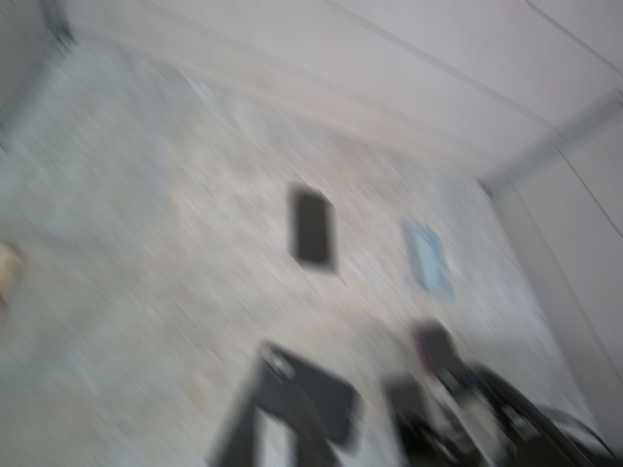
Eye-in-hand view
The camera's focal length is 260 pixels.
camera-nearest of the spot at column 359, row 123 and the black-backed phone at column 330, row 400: the black-backed phone at column 330, row 400
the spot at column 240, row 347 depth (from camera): 0.334 m
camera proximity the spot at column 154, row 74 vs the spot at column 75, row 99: the spot at column 75, row 99
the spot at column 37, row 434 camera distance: 0.202 m
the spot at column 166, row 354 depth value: 0.286 m
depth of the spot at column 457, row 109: 0.731 m
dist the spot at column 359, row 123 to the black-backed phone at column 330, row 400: 0.611 m
